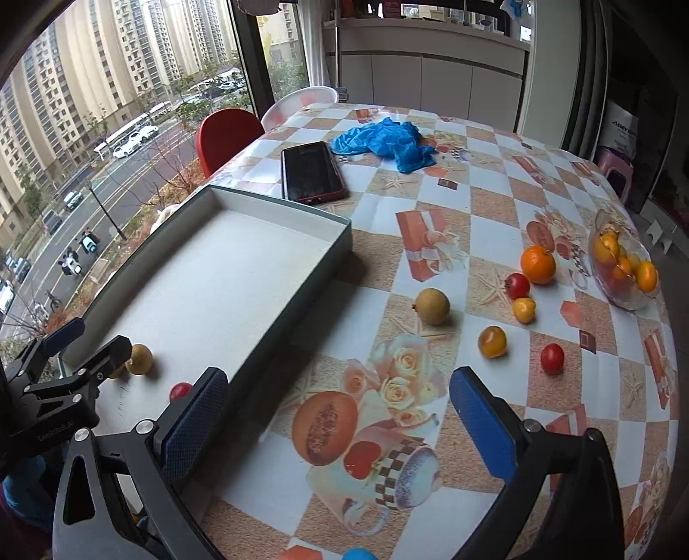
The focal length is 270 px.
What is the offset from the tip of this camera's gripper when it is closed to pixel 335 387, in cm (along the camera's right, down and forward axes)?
(-0.3, 2.7, 4.6)

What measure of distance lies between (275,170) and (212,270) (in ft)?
0.638

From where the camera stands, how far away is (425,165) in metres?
0.322

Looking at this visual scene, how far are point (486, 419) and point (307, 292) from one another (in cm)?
14.7

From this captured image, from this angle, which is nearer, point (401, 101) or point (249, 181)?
point (249, 181)

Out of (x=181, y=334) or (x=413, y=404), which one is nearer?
(x=413, y=404)

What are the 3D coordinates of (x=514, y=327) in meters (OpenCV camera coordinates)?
(0.146, 0.027, 0.183)

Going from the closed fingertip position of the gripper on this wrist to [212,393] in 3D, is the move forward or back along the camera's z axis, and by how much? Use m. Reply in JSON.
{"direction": "back", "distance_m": 0.038}

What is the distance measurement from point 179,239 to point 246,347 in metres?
0.189

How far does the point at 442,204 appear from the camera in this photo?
0.897ft

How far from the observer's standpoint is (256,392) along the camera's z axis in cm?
17.7

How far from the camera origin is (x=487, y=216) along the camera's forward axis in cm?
25.9

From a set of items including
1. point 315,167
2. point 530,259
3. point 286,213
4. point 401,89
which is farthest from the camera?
point 401,89

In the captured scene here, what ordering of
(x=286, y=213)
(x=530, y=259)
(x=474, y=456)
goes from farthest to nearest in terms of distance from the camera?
(x=286, y=213) → (x=530, y=259) → (x=474, y=456)

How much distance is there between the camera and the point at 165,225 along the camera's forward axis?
257mm

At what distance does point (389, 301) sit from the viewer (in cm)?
20.9

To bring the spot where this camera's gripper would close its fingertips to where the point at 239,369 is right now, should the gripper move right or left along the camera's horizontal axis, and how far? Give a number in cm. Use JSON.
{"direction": "left", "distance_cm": 6.2}

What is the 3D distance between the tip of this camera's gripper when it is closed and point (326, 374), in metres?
0.056

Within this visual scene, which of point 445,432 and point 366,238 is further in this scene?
point 366,238

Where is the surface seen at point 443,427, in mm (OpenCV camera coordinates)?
(70, 89, 150)

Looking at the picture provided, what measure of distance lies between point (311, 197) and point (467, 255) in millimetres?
180

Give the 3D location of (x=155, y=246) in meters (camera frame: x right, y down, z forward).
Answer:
(-0.215, -0.056, 0.255)

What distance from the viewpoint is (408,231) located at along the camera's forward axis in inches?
9.93

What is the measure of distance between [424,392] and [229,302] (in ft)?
0.575

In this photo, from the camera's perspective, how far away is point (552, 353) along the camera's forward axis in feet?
0.484

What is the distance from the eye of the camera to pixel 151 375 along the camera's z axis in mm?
183

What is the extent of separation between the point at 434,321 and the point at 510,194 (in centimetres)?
24.6
